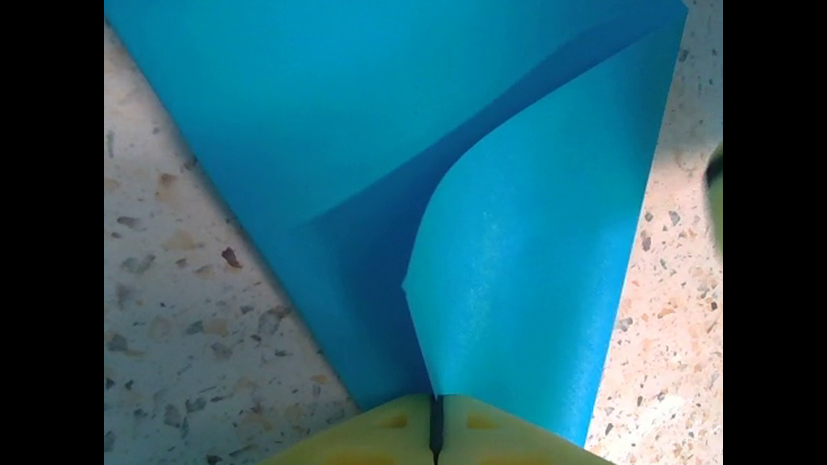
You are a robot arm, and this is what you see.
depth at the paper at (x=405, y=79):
8.9 centimetres
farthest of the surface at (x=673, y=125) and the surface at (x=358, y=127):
the surface at (x=673, y=125)
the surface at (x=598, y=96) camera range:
10.3 centimetres
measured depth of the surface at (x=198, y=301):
8.0 centimetres
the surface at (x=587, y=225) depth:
10.4 centimetres
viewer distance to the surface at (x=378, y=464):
7.1 centimetres
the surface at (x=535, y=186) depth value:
9.8 centimetres
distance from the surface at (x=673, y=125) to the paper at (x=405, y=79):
6.4 centimetres
